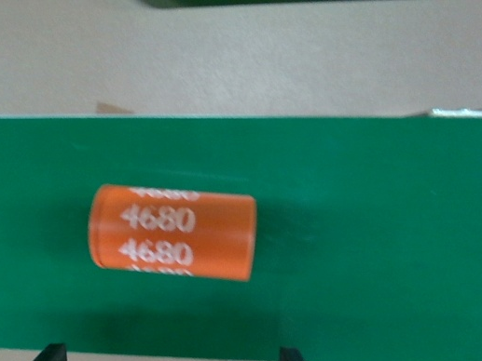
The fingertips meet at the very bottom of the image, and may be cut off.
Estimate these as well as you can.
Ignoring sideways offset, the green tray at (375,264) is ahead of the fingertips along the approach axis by 2 inches.
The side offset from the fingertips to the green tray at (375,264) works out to 4 inches right.
